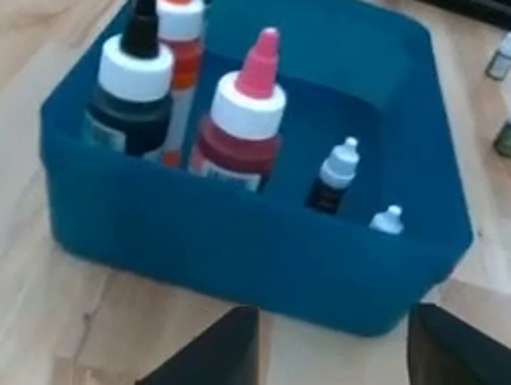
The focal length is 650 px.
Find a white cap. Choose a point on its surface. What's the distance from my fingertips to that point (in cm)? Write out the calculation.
Where the fingertips would meet: at (340, 338), depth ~ 11.0 cm
White cap: at (246, 115), depth ~ 24.9 cm
Ahead = object depth - fingertip depth = 24.9 - 11.0 = 13.9 cm
Right of the fingertips ~ -2.3 cm
Down from the fingertips ~ -6.0 cm
Total distance = sqrt(ahead**2 + right**2 + down**2) = sqrt(13.9**2 + (-2.3)**2 + (-6.0)**2) = 15.3 cm
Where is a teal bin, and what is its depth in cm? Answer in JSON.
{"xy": [224, 240], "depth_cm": 27.9}
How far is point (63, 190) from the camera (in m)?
0.27
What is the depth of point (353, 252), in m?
0.27
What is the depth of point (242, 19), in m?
0.47
